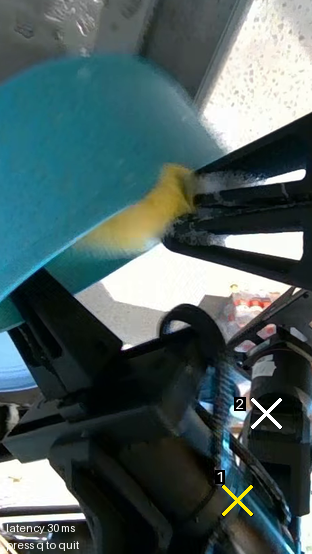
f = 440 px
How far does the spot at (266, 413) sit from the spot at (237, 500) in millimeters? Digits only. 365
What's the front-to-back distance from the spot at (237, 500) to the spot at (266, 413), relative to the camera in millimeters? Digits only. 344
